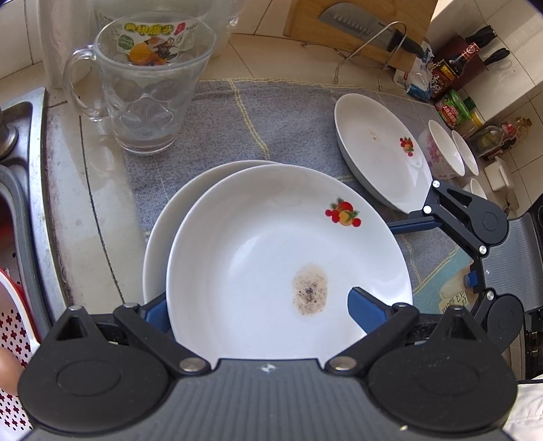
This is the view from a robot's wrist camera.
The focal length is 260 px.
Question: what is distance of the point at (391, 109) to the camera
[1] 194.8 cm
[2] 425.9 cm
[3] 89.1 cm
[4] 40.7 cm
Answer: [4] 40.7 cm

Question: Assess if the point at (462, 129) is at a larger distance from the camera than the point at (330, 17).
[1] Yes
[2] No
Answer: [1] Yes

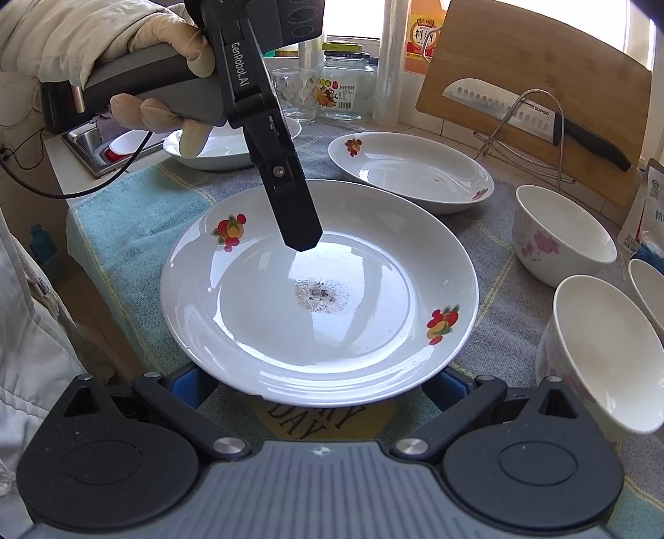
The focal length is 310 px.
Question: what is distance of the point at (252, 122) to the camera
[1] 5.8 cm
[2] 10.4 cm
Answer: [2] 10.4 cm

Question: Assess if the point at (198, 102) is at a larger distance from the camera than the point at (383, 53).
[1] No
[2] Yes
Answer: [1] No

